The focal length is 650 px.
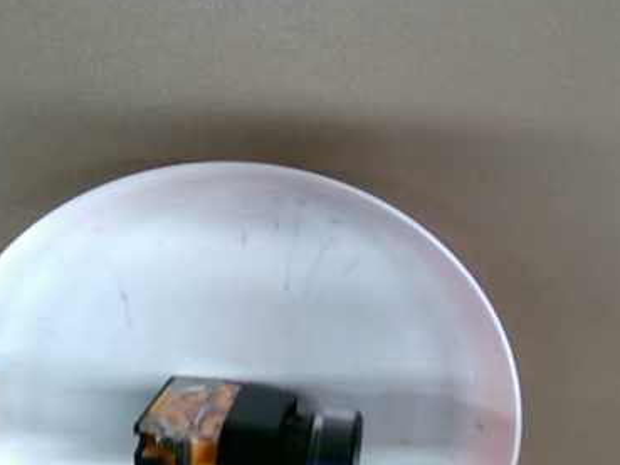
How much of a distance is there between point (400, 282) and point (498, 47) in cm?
7.8

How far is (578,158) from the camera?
0.673 ft

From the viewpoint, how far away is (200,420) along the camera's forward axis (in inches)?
7.68

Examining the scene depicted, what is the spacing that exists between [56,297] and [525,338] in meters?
0.156

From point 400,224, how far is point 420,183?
0.064ft

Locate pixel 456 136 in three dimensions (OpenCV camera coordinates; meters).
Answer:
(0.046, -0.030, 0.203)

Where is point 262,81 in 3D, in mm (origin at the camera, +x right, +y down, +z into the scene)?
(-14, -45, 198)

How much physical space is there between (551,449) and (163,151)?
0.564 ft

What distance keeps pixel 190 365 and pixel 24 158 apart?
83mm

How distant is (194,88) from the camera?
199mm

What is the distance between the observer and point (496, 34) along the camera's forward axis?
196 mm

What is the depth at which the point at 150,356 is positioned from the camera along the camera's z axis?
0.714ft

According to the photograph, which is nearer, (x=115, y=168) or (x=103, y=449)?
(x=115, y=168)

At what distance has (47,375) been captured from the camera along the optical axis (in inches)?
8.54

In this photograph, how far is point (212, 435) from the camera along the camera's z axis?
0.189 m

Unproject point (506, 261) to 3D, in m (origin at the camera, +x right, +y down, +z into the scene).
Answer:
(0.065, 0.010, 0.213)

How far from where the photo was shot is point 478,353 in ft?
0.687

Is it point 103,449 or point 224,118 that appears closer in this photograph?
point 224,118

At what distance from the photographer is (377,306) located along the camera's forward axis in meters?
0.213

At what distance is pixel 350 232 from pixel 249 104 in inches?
1.95

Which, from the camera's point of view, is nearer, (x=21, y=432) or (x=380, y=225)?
(x=380, y=225)
